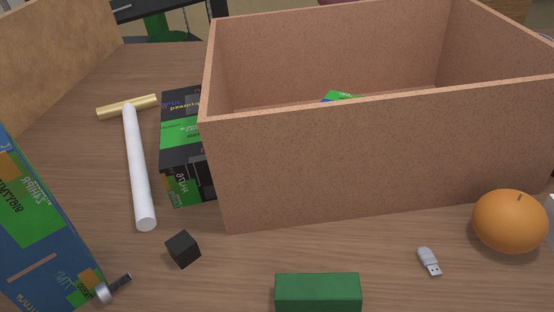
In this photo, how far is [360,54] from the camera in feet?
2.052

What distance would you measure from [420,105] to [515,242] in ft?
0.553

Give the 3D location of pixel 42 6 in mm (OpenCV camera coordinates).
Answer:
(-474, -301, 721)

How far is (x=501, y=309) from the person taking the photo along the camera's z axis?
34.9cm

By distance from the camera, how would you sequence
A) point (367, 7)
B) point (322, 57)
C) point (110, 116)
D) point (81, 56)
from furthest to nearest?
point (81, 56)
point (110, 116)
point (322, 57)
point (367, 7)

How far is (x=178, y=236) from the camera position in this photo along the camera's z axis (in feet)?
1.371

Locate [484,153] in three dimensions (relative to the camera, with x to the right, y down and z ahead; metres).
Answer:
(0.233, -0.002, 0.401)

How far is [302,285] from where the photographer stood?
1.166 ft

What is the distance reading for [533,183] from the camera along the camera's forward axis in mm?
441

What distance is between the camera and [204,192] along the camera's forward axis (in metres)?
0.484

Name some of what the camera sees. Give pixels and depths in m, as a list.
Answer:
- block (318, 292): 0.348 m
- bolt (108, 290): 0.384 m
- box (183, 149): 0.470 m

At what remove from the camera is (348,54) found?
24.52 inches

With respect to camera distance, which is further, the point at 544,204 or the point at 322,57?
the point at 322,57

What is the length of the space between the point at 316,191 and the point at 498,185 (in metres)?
0.225

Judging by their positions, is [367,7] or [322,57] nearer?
[367,7]

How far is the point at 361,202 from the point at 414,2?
358 millimetres

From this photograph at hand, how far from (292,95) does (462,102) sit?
35.1cm

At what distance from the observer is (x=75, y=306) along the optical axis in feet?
1.261
